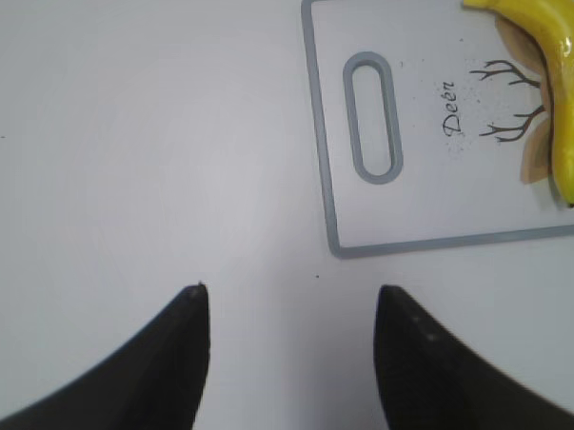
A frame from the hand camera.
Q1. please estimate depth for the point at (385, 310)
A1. 10.7 cm

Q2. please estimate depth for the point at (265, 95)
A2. 38.7 cm

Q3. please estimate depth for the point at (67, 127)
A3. 38.4 cm

